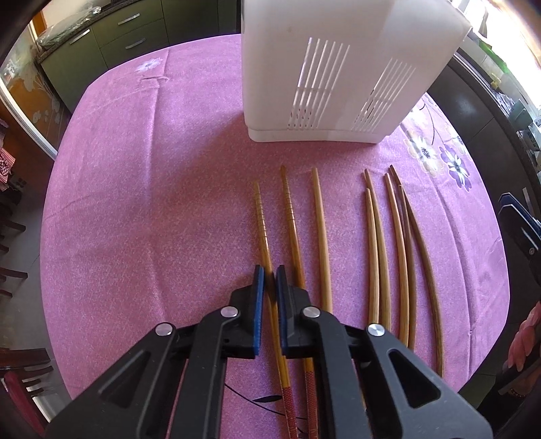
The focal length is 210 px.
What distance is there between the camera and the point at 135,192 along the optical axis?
0.458 feet

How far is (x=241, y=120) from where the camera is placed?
16.9cm

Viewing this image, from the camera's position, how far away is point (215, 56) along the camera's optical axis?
0.209 meters

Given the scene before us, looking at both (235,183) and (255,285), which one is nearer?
(255,285)

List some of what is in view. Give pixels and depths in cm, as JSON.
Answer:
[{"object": "white utensil holder", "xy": [337, 74], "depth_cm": 9.6}, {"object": "pink tablecloth", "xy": [135, 220], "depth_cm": 13.3}, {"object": "plain light chopstick", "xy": [322, 235], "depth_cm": 13.9}]

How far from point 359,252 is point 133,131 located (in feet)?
0.752

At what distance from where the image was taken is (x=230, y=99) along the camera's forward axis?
0.584ft

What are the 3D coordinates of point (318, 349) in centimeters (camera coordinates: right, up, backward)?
(1.7, -4.4, -6.1)

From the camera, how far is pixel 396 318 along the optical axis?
125 mm

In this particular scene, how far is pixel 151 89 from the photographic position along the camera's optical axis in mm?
181

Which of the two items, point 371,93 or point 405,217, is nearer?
point 371,93

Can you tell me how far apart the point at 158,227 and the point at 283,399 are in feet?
0.489

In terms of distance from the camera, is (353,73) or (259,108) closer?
(353,73)

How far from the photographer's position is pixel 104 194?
137mm

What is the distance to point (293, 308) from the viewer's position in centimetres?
8.5

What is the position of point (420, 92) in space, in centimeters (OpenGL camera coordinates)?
(11.4, 9.7, -10.2)

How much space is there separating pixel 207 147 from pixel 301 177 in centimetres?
7.9

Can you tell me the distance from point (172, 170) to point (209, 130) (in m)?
0.048
